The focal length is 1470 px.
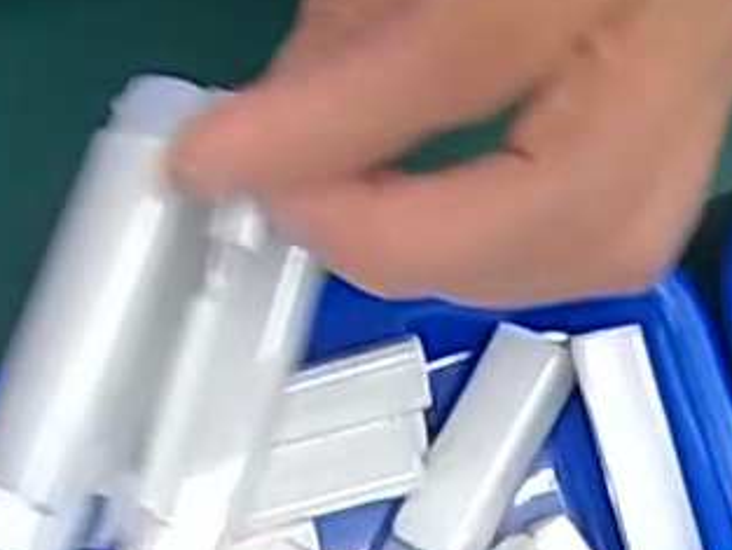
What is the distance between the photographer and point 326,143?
0.199 meters

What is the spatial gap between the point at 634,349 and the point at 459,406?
41mm

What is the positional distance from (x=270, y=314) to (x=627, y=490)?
0.130 meters

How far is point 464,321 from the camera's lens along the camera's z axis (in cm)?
34.1

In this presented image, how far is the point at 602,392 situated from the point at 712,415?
2.4 cm

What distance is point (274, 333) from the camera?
0.226m

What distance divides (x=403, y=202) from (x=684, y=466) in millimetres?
149

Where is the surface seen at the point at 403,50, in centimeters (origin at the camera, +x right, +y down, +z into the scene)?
(0.5, -3.0, 19.5)

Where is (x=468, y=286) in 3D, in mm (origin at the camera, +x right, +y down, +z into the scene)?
(14, 2, 203)

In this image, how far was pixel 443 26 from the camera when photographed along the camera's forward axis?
0.194m

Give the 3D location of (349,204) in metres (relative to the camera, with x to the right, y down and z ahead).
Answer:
(-0.002, -0.010, 0.206)

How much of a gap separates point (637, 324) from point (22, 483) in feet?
0.535

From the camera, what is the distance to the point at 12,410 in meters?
0.215

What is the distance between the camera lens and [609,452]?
328 mm

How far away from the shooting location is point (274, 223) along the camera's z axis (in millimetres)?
213

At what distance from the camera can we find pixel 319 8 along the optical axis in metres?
0.224

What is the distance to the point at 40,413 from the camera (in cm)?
21.3

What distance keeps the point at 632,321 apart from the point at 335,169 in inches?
5.76
